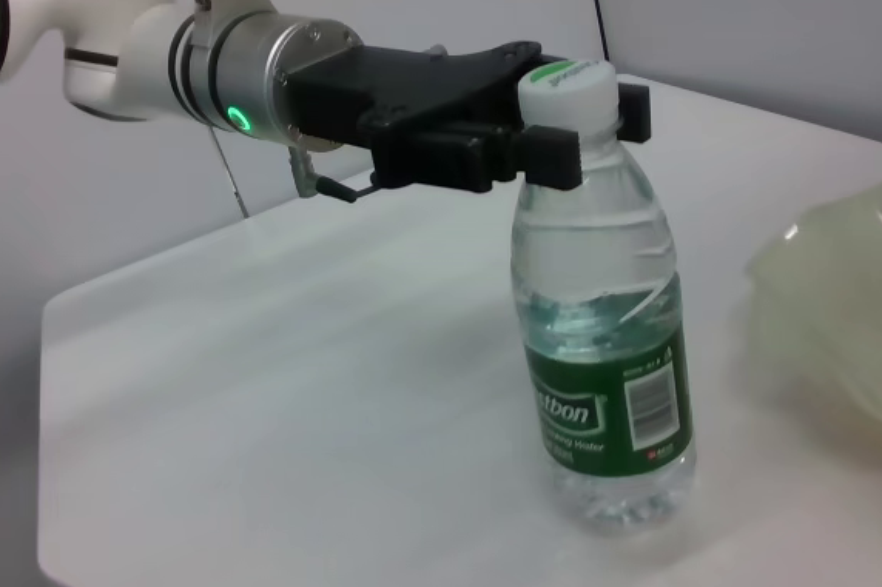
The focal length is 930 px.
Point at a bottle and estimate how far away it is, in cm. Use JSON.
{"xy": [595, 281], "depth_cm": 33.9}
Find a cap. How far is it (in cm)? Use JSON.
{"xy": [565, 94], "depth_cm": 31.1}
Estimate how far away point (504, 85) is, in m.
0.343
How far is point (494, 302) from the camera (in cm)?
61.0
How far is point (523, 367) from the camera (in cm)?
53.5
